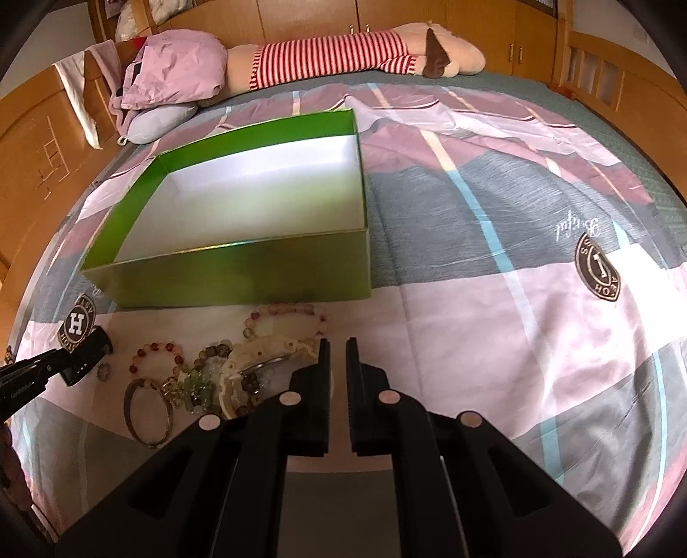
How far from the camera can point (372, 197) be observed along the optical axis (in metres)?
0.27

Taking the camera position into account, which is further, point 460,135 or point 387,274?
point 460,135

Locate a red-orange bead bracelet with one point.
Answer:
(157, 359)

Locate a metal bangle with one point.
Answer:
(148, 411)

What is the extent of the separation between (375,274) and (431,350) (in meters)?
0.07

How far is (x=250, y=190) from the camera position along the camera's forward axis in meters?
0.30

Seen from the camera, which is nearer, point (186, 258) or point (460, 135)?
point (186, 258)

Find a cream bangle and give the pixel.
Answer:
[257, 356]

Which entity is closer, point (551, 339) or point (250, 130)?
point (551, 339)

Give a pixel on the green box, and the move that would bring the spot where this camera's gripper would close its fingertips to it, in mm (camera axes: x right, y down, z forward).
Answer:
(240, 275), offset (-69, -40, 43)

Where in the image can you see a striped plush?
(343, 52)

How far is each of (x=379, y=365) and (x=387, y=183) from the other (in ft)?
0.65

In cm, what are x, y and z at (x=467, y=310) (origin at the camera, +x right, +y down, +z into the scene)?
(9.7, 2.3, 18.2)

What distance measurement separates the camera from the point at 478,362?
0.16m

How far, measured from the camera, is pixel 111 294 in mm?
198

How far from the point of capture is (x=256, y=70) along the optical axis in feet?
2.04

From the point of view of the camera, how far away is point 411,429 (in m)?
0.06

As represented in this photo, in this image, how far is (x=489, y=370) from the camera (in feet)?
0.51

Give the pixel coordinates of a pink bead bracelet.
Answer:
(285, 315)

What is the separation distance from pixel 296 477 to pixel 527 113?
759 millimetres

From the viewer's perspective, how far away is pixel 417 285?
0.657 feet

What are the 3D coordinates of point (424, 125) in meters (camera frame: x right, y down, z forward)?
(0.143, -0.259, 0.372)

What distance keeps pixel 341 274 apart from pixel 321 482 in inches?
5.33
